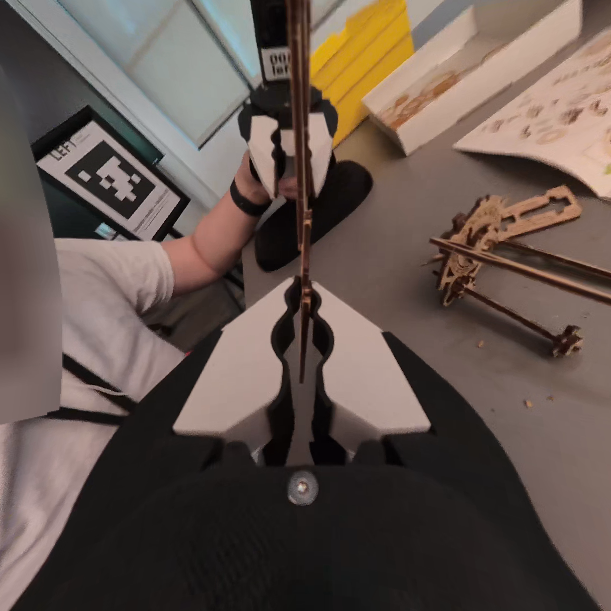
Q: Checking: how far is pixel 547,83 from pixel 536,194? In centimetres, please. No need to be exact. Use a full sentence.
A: The distance of pixel 547,83 from pixel 536,194 is about 13 cm.
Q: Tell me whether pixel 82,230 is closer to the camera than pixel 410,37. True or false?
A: false
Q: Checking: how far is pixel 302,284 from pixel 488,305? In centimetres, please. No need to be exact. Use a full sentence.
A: Measured in 3D, the distance from pixel 302,284 to pixel 488,305 is 11 cm.
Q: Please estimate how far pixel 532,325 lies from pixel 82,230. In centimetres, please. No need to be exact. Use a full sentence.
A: The straight-line distance between pixel 532,325 and pixel 82,230 is 165 cm.
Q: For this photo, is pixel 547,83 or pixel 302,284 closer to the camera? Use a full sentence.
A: Of pixel 302,284 and pixel 547,83, the one nearer the lens is pixel 302,284.
